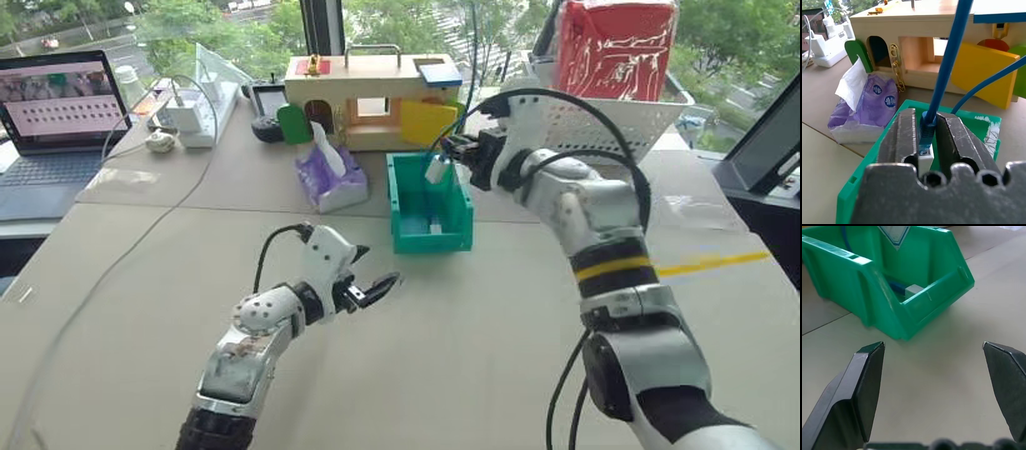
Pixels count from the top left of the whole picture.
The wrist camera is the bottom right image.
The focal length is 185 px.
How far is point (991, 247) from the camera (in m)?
0.388
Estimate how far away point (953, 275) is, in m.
0.206
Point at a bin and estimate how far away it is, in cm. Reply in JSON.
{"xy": [863, 272], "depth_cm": 14.8}
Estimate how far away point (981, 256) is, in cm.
35.3
